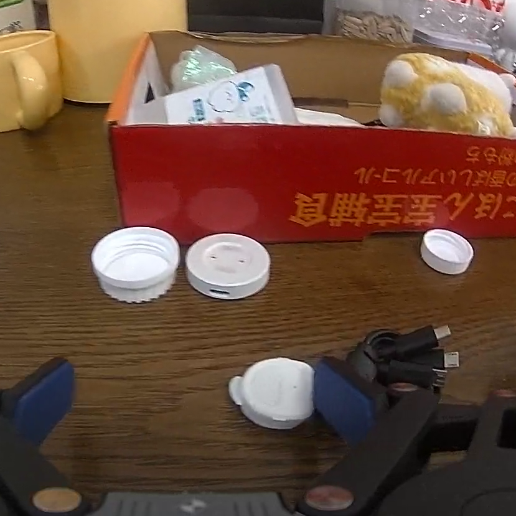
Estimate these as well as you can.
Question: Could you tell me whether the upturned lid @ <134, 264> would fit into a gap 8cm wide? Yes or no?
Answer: Yes

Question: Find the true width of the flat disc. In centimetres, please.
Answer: About 4.0cm

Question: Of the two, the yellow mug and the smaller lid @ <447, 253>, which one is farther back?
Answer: The yellow mug

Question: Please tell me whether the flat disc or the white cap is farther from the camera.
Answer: The flat disc

